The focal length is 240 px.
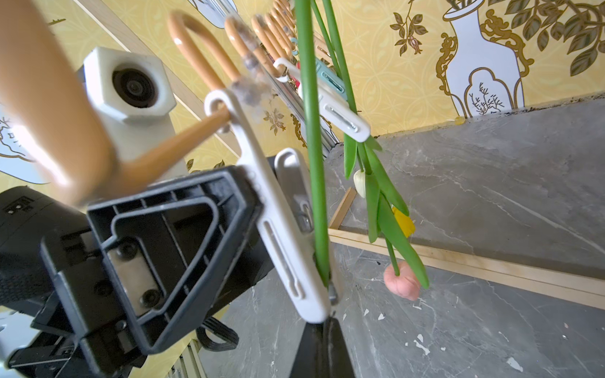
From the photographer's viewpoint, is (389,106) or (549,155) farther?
(389,106)

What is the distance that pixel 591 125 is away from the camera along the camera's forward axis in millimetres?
344

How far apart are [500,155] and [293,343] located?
494 millimetres

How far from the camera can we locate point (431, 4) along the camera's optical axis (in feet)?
1.457

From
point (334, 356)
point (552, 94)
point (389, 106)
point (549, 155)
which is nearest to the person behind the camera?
point (334, 356)

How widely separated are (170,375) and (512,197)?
0.859 metres

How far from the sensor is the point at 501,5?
1.273 feet

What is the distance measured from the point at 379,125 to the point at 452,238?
0.432 m

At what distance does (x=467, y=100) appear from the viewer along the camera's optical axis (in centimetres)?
52.6

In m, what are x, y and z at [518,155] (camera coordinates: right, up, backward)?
(0.365, 0.053, -0.392)

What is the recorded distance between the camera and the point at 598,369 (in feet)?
0.682

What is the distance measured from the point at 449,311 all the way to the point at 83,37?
0.868 metres

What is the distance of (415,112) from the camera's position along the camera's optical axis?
62.9cm

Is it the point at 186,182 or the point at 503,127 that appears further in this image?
the point at 503,127

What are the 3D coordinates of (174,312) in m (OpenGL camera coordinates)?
(-0.051, -0.046, -0.101)

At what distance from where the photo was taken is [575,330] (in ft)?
0.760

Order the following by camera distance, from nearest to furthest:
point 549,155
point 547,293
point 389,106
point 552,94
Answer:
point 547,293 → point 549,155 → point 552,94 → point 389,106

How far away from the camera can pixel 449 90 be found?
1.761ft

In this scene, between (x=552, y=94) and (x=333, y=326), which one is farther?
(x=552, y=94)

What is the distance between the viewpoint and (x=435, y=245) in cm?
39.3

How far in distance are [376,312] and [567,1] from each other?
527mm

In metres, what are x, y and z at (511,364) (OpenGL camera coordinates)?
(0.225, -0.177, -0.248)

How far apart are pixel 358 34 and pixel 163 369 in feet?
3.077
